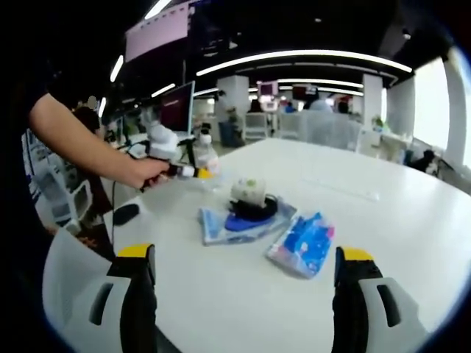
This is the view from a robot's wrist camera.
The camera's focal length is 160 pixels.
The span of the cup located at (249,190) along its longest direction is 8 cm.
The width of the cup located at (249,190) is 6 cm.
